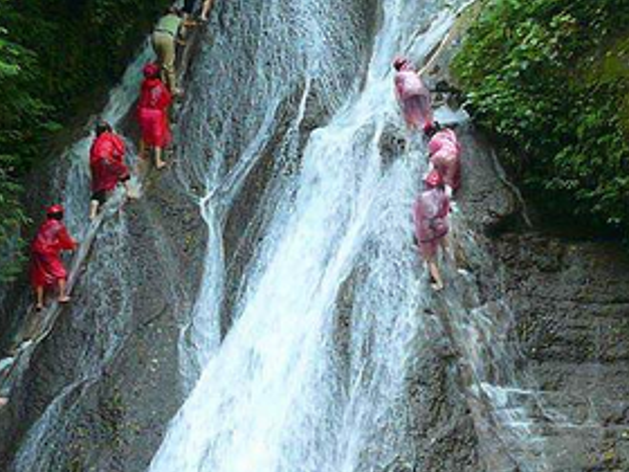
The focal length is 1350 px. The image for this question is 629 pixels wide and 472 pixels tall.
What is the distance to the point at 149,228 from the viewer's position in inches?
721

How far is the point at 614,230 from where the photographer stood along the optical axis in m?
16.9

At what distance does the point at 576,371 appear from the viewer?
1535 centimetres

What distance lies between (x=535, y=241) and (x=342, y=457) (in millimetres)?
4235

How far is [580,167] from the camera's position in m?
16.8

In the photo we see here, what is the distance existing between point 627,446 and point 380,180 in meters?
5.28

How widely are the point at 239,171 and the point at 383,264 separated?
145 inches

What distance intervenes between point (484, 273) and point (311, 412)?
2.94 m

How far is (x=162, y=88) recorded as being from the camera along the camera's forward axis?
20.0 metres

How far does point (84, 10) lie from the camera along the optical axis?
71.7ft

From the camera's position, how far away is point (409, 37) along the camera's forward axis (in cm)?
2129

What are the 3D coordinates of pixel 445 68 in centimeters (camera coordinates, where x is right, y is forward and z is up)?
(187, 1916, 238)

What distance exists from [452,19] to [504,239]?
17.3 ft

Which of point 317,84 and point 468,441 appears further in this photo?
point 317,84

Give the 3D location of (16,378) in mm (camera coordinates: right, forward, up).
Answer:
(-3674, 16841, -1763)

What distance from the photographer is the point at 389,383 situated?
48.9ft

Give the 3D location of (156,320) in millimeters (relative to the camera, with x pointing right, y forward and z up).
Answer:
(-1968, 16900, -1049)

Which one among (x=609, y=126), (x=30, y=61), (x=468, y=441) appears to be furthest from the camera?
(x=30, y=61)

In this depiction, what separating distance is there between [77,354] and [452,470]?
5.22m

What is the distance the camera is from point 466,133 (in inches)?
710

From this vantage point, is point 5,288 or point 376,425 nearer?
point 376,425

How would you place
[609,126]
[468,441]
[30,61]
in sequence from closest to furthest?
[468,441], [609,126], [30,61]
